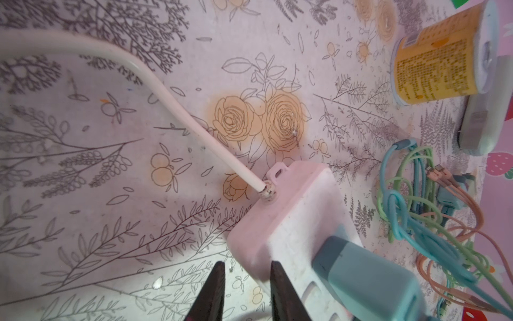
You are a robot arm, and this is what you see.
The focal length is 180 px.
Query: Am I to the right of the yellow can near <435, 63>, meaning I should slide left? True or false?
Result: False
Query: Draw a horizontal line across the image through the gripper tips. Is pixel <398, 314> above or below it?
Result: Below
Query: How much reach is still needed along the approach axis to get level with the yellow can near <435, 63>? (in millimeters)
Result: 132 millimeters
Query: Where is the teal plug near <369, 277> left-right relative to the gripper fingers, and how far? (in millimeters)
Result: 62 millimeters to the right
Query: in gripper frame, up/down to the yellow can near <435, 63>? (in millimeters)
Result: 94 millimeters up
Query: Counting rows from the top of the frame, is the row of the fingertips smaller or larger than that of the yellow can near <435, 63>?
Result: Larger
